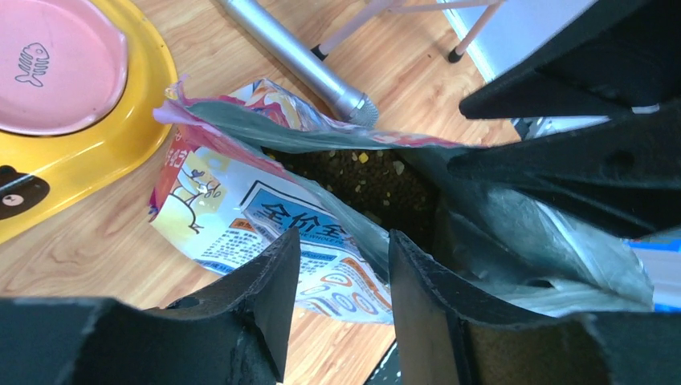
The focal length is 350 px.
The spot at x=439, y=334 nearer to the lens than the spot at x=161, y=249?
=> Yep.
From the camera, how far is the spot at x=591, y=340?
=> 3.3 cm.
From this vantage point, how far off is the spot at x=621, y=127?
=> 9.6 cm.
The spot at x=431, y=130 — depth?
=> 53.2 cm.
